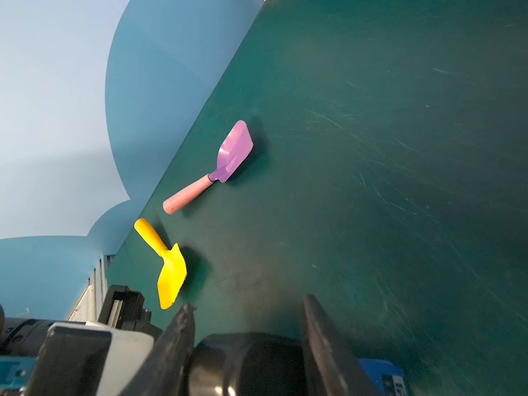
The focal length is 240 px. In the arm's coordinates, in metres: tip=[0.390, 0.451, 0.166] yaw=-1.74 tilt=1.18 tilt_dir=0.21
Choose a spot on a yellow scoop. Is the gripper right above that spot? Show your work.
Yellow scoop: pixel (170, 272)
Spot straight below the gripper: (365, 321)
Error right in the picture ≈ -0.271 m
Error up in the picture ≈ 0.071 m
Picture right, in the arm's axes = (cos(yaw), sin(yaw)) = (cos(-1.74), sin(-1.74)) = (-0.168, -0.986)
Picture up, in the arm's axes = (-sin(yaw), cos(yaw)) = (0.986, -0.168)
Move = error right * picture right + error up * picture up = -0.271 * (-0.168, -0.986) + 0.071 * (0.986, -0.168) = (0.116, 0.255) m
New position = tip + move = (0.390, 0.451) + (0.116, 0.255) = (0.506, 0.706) m
Distance to move = sqrt(0.116^2 + 0.255^2) = 0.280 m
Lined up (within 0.02 m)? 0.280 >= 0.02, so no
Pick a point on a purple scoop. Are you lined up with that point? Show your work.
Purple scoop: pixel (228, 157)
Spot straight below the gripper: (365, 321)
Error right in the picture ≈ -0.140 m
Error up in the picture ≈ 0.210 m
Picture right, in the arm's axes = (cos(yaw), sin(yaw)) = (cos(-1.74), sin(-1.74)) = (-0.168, -0.986)
Picture up, in the arm's axes = (-sin(yaw), cos(yaw)) = (0.986, -0.168)
Move = error right * picture right + error up * picture up = -0.140 * (-0.168, -0.986) + 0.210 * (0.986, -0.168) = (0.231, 0.103) m
New position = tip + move = (0.390, 0.451) + (0.231, 0.103) = (0.621, 0.554) m
Distance to move = sqrt(0.231^2 + 0.103^2) = 0.253 m
Lined up (within 0.02 m)? 0.253 >= 0.02, so no
